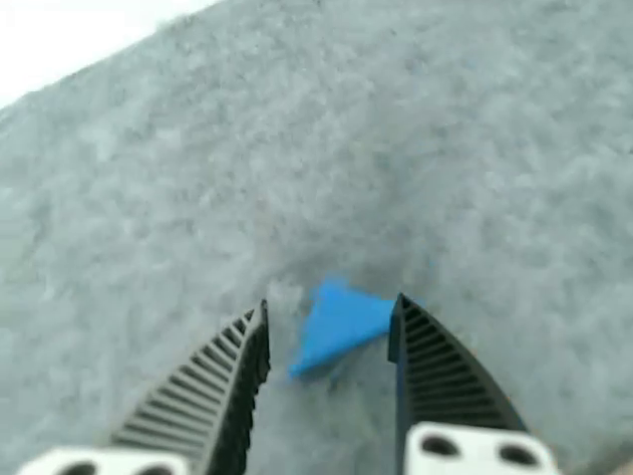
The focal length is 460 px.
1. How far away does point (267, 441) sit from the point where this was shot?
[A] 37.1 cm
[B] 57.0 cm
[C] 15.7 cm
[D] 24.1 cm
C
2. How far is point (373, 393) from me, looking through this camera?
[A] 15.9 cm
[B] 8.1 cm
A
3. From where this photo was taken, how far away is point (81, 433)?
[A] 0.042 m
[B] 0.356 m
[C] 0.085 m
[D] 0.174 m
D
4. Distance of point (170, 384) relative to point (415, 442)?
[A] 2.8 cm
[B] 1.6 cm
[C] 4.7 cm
C
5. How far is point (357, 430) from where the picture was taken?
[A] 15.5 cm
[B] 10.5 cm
A
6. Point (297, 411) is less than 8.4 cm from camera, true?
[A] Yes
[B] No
B
